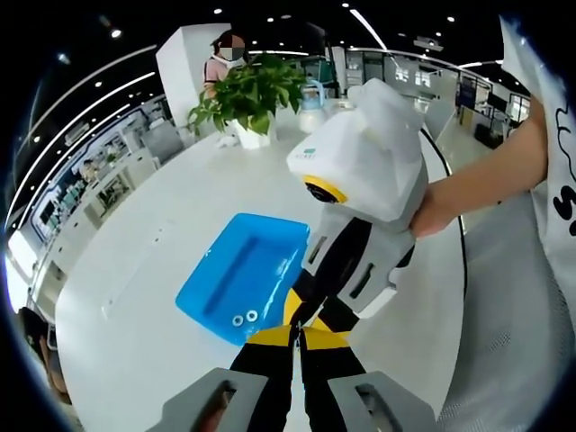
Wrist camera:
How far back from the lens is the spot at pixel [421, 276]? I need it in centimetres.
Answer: 22.4 cm
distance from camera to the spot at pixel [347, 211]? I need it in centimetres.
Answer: 14.5 cm
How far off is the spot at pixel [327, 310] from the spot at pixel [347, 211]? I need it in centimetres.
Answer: 7.8 cm
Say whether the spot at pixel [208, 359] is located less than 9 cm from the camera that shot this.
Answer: no
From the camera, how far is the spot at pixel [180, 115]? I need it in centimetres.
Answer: 227.4 cm
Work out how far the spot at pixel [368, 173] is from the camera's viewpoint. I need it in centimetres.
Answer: 8.3 cm
